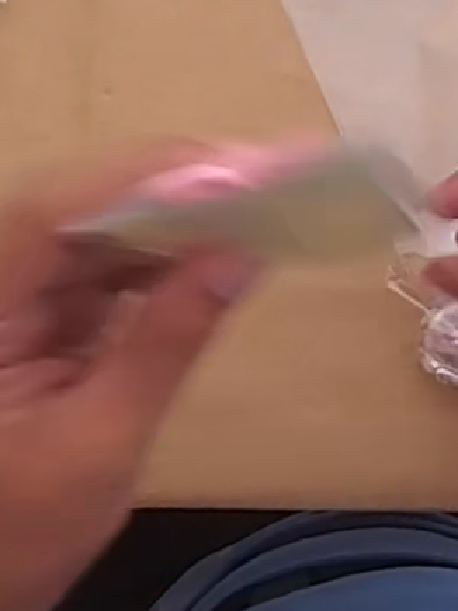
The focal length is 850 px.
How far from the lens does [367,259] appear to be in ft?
1.101

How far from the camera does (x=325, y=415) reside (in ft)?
1.123

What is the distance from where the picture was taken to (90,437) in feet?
0.702

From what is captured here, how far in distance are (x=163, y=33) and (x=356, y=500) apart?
207 millimetres

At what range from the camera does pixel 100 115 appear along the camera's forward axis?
13.72 inches

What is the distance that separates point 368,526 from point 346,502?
0.436ft

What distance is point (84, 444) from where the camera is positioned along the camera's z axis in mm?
214

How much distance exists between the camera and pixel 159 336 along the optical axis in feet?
0.687

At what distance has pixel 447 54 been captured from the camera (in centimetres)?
33.7

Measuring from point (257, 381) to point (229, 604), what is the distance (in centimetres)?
15.7

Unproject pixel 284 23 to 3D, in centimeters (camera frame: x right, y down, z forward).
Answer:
(2.3, -11.8, 34.5)

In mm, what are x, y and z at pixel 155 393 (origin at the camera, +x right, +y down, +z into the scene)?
(-18, 22, 216)

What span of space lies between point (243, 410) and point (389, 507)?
72 mm

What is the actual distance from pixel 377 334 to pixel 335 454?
0.051m

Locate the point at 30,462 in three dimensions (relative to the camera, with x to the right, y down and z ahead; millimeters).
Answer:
(-47, 37, 214)

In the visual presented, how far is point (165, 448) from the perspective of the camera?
0.336 metres

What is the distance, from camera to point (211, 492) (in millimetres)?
341

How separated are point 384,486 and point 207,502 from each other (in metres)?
0.071
